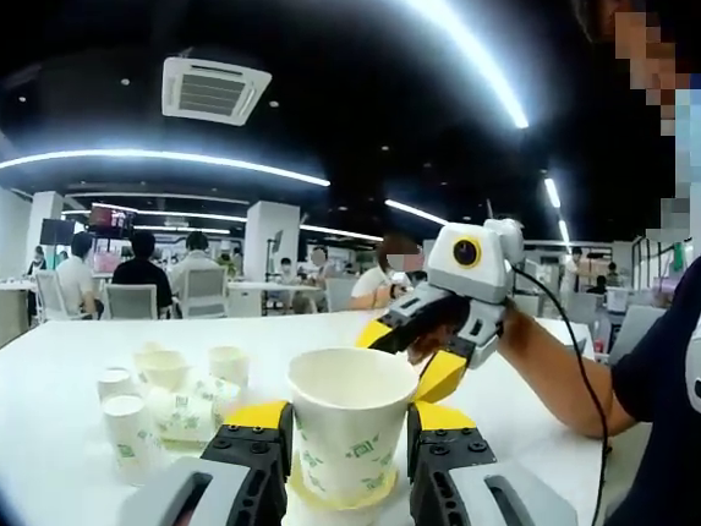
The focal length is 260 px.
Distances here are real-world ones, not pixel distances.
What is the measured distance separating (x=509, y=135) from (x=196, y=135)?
3.776 meters

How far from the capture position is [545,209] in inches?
159.73

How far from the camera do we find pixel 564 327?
38.66 inches

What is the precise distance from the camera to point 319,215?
17.249 feet

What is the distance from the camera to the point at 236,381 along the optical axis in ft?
1.074

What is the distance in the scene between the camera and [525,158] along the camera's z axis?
2706mm

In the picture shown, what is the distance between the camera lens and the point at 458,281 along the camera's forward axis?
0.724ft

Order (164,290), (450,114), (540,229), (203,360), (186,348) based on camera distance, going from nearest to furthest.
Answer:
(203,360) → (186,348) → (164,290) → (450,114) → (540,229)

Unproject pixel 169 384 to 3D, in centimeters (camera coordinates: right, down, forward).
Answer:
(-23.6, 15.0, 24.7)

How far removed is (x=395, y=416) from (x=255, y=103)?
8.725 feet

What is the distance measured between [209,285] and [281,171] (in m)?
2.323

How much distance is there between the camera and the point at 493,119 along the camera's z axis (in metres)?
2.162

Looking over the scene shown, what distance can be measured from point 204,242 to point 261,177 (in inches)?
95.67

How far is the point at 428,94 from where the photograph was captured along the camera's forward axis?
2029mm

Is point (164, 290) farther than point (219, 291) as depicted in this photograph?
No

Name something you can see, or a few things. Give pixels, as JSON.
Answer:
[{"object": "white table", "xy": [40, 409]}]

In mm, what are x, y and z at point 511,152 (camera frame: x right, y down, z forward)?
(2064, -1491, 2671)

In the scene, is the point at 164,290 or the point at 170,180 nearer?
the point at 164,290
